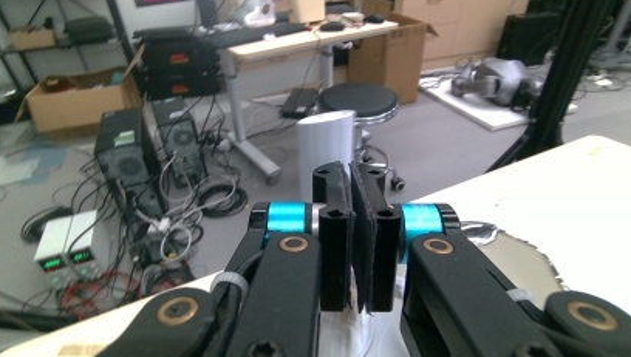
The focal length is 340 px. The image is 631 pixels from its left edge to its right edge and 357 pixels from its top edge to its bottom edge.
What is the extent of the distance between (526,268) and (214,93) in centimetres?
267.1

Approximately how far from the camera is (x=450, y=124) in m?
2.164

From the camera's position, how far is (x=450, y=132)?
207.1cm

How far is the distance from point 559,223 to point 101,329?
56.3cm

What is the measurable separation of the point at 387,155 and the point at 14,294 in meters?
1.689

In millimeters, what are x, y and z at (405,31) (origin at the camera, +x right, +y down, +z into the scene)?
(564, -919, 2078)

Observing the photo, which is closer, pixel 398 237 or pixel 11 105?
pixel 398 237

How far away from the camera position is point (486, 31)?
10.196ft

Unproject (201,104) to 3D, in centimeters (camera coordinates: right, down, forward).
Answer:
(-86.3, -56.4, 252.1)

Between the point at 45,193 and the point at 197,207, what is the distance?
2.662 ft

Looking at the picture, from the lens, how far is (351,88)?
1413 mm

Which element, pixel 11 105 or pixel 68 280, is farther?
pixel 11 105

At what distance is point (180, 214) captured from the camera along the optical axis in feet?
4.713

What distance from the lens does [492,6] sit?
9.792 ft

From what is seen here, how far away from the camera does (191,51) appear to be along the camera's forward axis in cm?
241.8

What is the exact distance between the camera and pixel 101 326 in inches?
13.91

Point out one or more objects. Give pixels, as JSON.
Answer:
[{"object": "slim white post", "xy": [327, 138]}]

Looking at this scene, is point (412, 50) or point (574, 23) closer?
point (574, 23)
